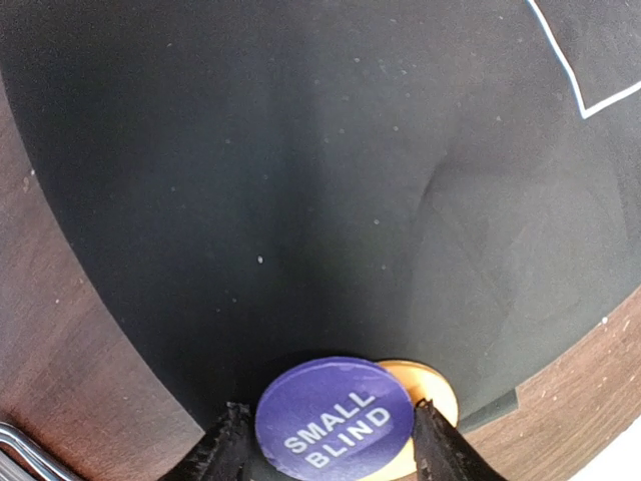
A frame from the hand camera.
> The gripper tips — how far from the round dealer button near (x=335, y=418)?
0.5in
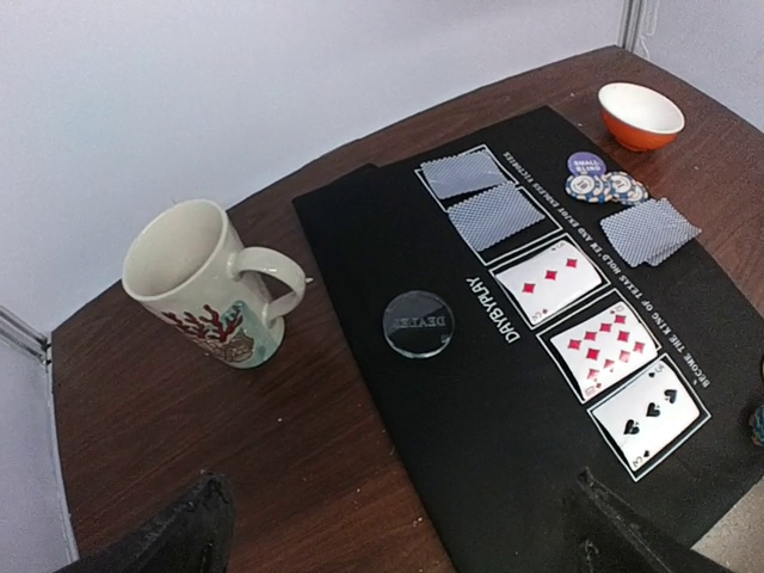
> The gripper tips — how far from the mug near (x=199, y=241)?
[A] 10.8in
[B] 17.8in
A
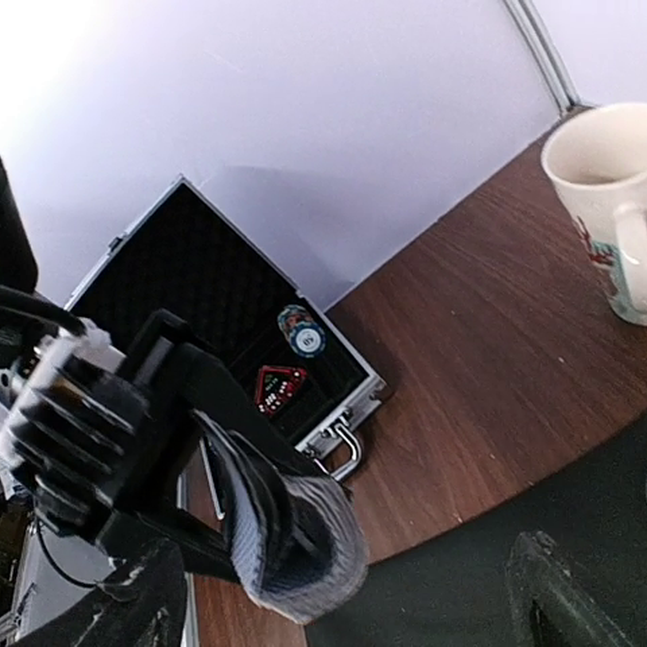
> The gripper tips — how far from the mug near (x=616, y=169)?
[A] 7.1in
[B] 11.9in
B
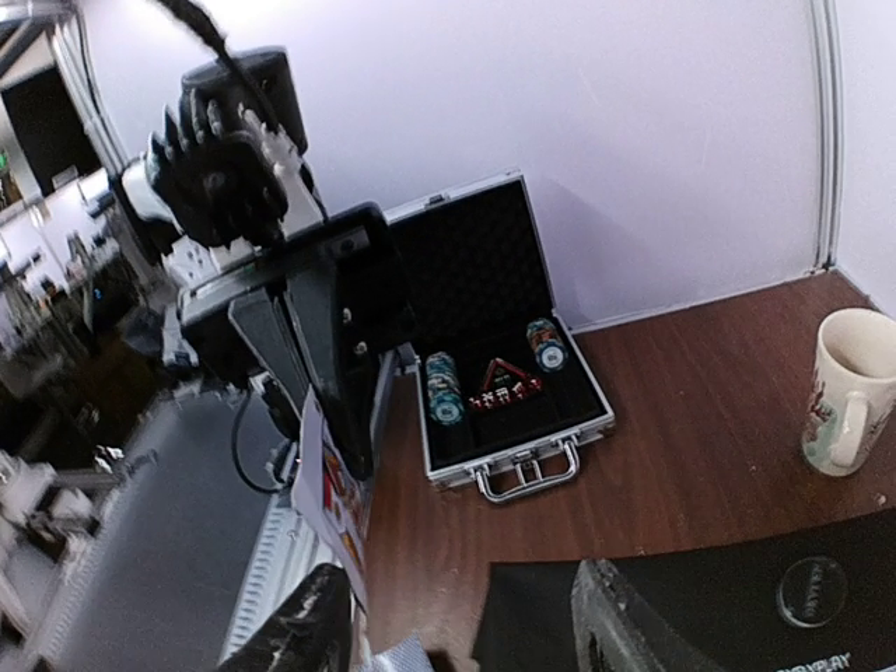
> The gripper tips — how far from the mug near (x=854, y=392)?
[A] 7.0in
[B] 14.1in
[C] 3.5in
B
